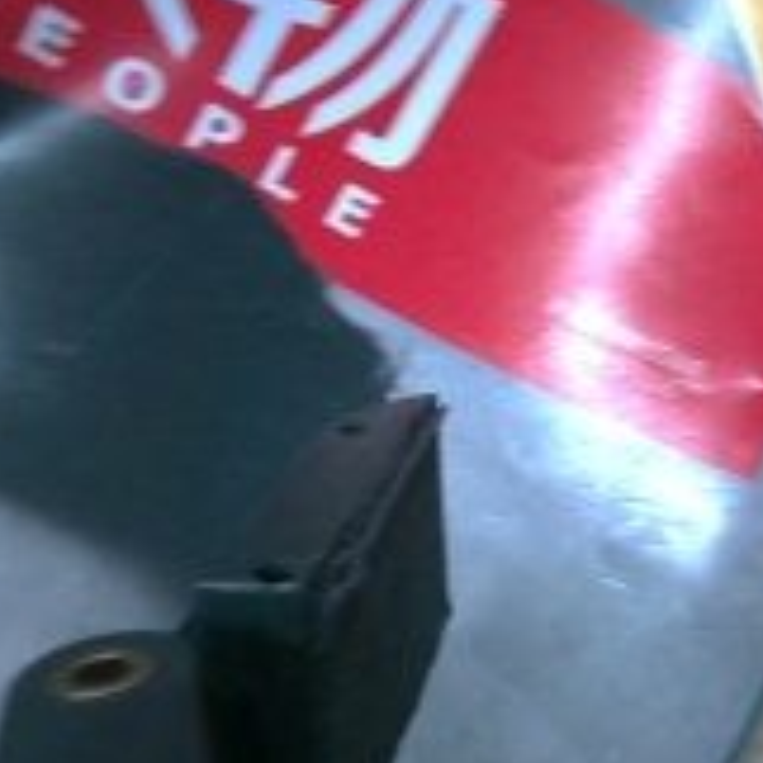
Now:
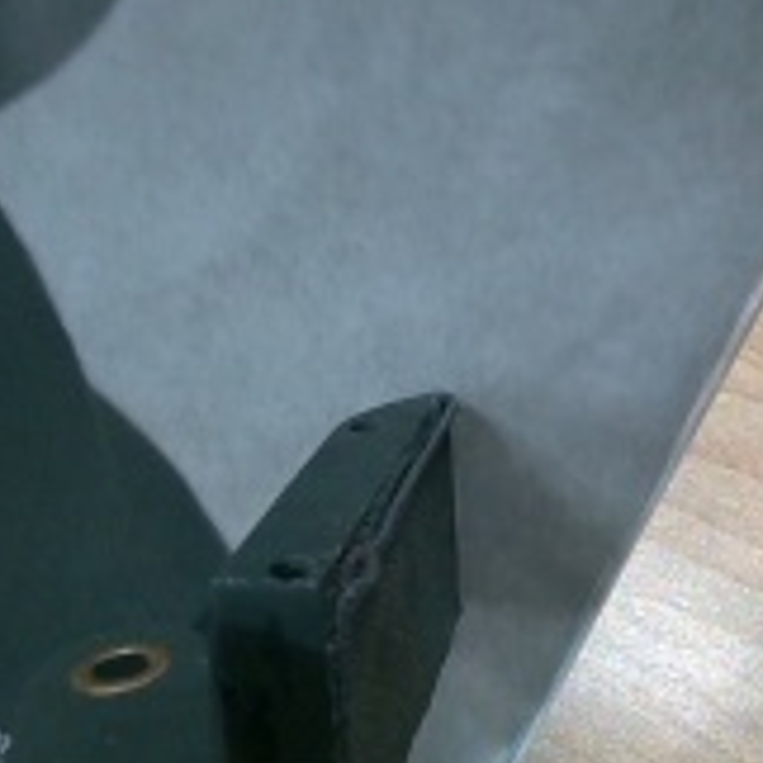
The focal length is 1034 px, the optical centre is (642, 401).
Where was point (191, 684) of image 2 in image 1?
on the gripper
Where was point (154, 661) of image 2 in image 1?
on the gripper
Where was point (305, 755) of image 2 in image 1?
on the gripper
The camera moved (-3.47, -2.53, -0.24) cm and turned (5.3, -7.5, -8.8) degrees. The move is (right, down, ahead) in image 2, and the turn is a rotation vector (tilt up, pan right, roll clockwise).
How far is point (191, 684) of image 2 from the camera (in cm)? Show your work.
Match in image 1: it moves with the camera, so can't triangulate
Estimated depth ≈ 6.2 cm
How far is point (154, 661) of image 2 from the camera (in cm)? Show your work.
Match in image 1: it moves with the camera, so can't triangulate
Estimated depth ≈ 6.5 cm
